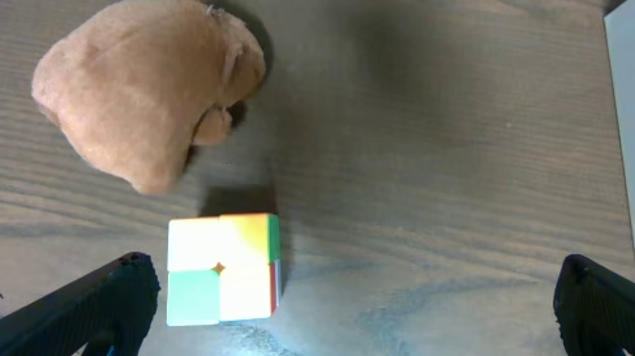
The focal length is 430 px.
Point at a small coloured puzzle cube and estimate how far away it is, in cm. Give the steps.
Location: (223, 248)
Endpoints: (221, 215), (224, 320)
Apparent size = √((224 - 221)² + (320 - 215)²) = 105 px
True size ≈ 4.8 cm
Depth = focal length · true size / apparent size = 430 · 4.8 / 105 = 19.7 cm
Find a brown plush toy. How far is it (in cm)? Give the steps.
Location: (140, 81)
Endpoints: (75, 148), (226, 13)
Apparent size = √((226 - 75)² + (148 - 13)²) = 203 px
True size ≈ 9.9 cm
Depth = focal length · true size / apparent size = 430 · 9.9 / 203 = 21.0 cm
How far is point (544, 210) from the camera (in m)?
0.272
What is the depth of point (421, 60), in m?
0.291
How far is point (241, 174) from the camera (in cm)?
26.5
